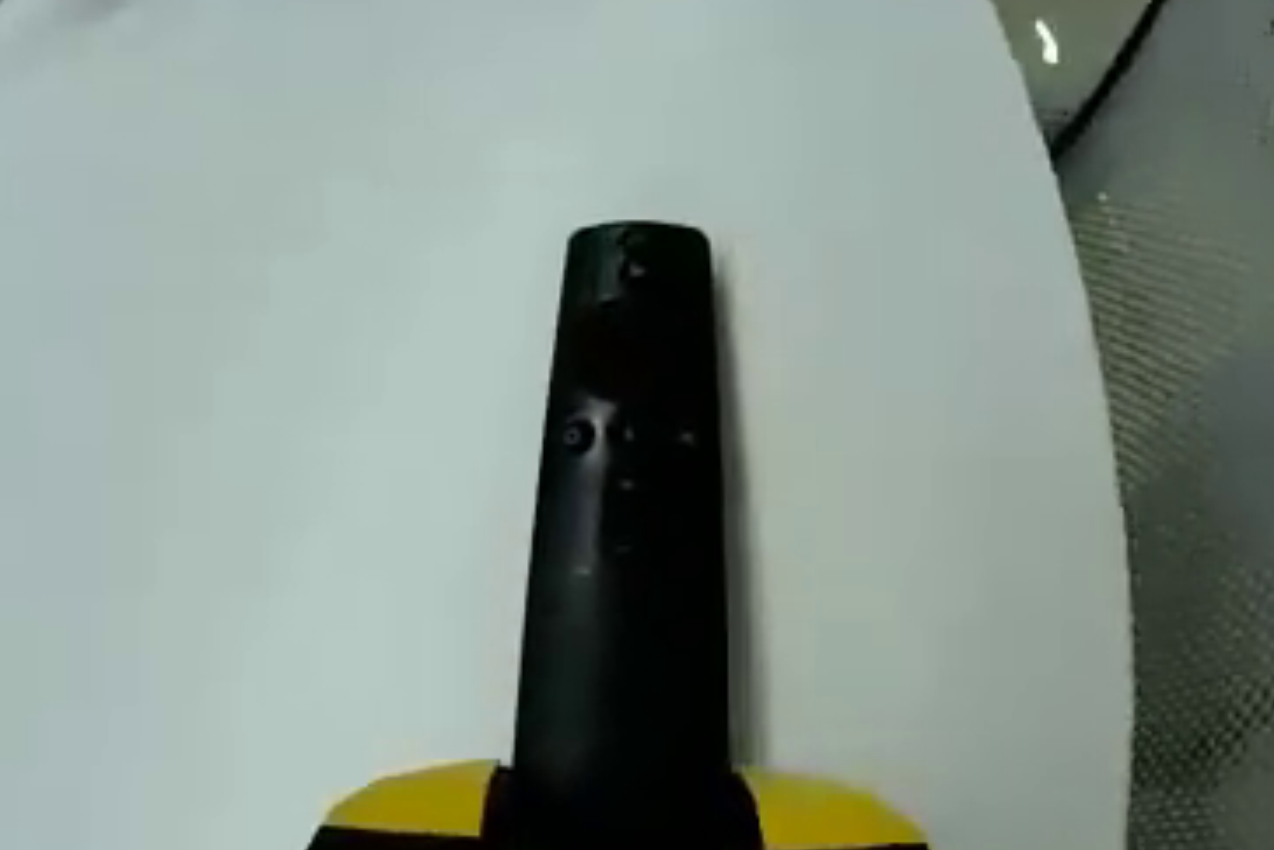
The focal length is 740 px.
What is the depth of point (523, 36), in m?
0.271
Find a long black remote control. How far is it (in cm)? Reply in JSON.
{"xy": [617, 792], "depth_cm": 10.8}
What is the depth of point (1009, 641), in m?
0.138
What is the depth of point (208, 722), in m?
0.141
